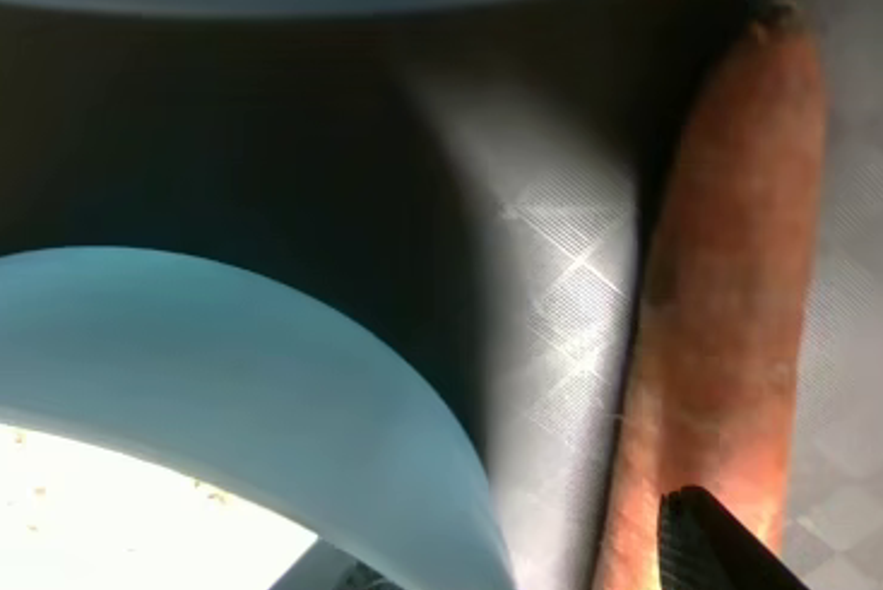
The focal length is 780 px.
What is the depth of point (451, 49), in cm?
9.4
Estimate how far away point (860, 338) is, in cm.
11.4
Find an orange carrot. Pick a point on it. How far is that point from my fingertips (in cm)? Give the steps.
Where the fingertips would meet: at (524, 528), depth: about 9.5 cm
Orange carrot: at (706, 432), depth: about 10.1 cm
Ahead = object depth - fingertip depth = 10.1 - 9.5 = 0.6 cm
Right of the fingertips: about 2.3 cm
Down from the fingertips: about -1.0 cm
Straight-line distance = sqrt(ahead^2 + right^2 + down^2) = sqrt(0.6^2 + 2.3^2 + (-1.0)^2) = 2.6 cm
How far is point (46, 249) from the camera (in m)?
0.106
